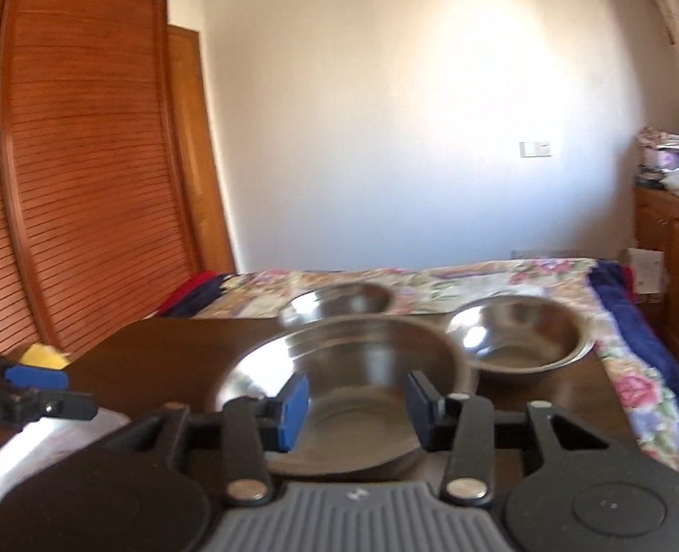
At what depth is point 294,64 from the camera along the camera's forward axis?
2044mm

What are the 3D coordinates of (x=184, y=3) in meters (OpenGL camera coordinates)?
(-1.089, 1.883, -1.905)

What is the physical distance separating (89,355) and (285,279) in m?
1.073

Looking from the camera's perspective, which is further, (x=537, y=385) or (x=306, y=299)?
(x=306, y=299)

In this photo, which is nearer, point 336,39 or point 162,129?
point 162,129

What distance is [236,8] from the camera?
201.7 centimetres

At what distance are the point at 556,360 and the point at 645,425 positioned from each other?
421 millimetres

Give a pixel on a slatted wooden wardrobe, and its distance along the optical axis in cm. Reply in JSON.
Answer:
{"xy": [70, 174], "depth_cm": 89.3}

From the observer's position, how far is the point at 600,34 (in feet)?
4.538

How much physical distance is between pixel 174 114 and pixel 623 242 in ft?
7.849

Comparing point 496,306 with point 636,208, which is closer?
point 496,306

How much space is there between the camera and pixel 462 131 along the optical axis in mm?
1877

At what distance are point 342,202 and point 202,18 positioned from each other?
5.755 ft

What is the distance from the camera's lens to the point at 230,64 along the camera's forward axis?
2167mm

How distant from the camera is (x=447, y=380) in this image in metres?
0.230

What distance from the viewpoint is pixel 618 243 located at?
1.732 m

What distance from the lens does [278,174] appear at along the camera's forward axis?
2.309 m

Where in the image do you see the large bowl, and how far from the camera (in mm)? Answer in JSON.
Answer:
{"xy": [347, 371], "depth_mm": 313}

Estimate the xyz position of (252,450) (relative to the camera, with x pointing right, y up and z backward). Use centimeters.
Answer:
(-1.8, -3.5, -6.8)
